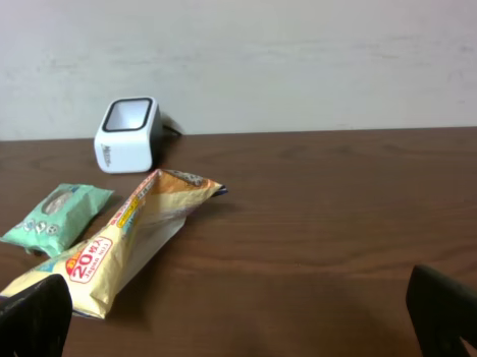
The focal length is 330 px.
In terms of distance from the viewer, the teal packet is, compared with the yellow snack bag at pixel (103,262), farther.
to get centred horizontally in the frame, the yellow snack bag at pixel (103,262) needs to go right.
